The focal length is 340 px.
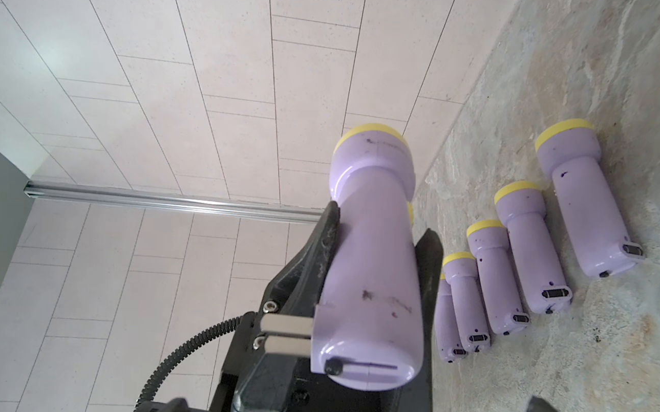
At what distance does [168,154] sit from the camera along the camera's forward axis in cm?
75.9

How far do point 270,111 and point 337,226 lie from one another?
1.726 feet

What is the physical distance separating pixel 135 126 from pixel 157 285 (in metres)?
0.341

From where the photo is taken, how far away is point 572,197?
275mm

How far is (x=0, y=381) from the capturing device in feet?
2.364

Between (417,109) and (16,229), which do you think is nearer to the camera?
(417,109)

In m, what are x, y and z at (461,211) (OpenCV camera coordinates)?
(0.220, 0.010, 0.557)

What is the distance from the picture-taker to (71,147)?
2.490ft

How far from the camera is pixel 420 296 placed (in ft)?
0.491

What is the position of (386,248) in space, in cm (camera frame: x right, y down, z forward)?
(2.5, 1.7, 14.6)

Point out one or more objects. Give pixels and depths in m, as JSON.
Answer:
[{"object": "small black stud", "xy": [331, 366], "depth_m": 0.123}, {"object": "flashlight", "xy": [373, 274], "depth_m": 0.134}]

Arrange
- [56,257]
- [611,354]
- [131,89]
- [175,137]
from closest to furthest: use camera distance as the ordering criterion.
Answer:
[611,354] → [131,89] → [175,137] → [56,257]

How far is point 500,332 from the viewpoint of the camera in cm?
37.6

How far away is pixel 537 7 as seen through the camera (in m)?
0.399

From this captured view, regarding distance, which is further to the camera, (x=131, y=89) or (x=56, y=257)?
(x=56, y=257)

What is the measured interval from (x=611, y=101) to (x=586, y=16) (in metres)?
0.094

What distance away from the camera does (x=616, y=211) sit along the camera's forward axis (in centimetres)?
25.5

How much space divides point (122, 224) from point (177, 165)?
230mm
